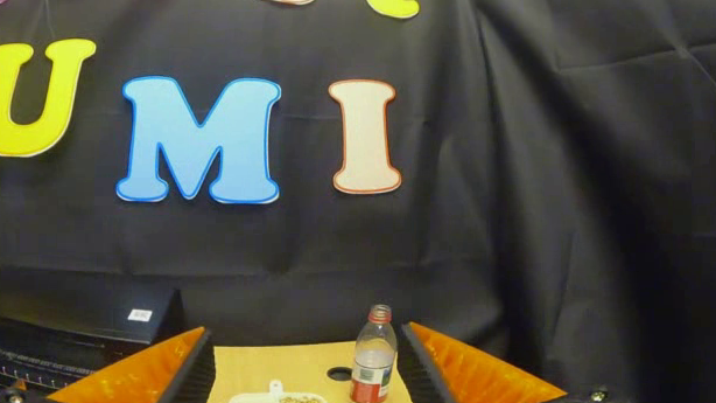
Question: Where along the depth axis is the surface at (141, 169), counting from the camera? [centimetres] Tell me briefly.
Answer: The camera is 64.1 centimeters from the surface at (141, 169).

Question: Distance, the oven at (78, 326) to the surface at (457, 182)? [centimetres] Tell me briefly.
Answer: 80.7 centimeters

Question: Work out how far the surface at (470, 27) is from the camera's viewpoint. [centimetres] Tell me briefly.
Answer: Maybe 93.5 centimeters.

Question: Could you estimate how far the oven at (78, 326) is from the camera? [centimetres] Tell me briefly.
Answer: About 33.1 centimeters from the camera.

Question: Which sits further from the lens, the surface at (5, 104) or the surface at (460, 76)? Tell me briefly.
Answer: The more distant is the surface at (460, 76).

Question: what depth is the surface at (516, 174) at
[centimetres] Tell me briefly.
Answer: The depth is 80.4 centimeters.

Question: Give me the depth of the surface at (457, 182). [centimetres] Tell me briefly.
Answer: I'd say 87.1 centimeters.

